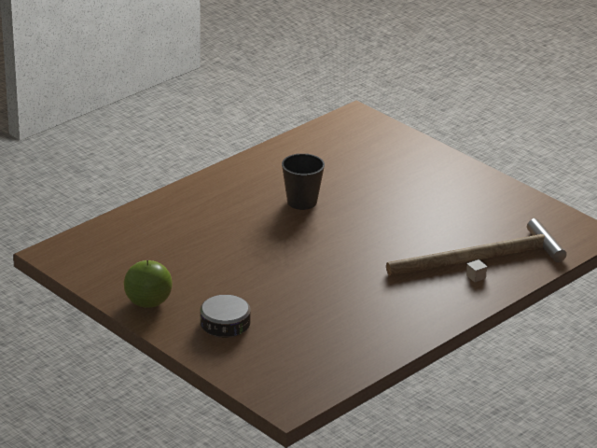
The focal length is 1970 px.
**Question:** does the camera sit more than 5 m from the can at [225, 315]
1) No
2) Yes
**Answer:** 1)

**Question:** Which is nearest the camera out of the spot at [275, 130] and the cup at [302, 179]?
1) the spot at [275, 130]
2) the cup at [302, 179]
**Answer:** 2)

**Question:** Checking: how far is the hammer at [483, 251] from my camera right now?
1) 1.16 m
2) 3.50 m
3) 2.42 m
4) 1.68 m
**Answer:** 2)

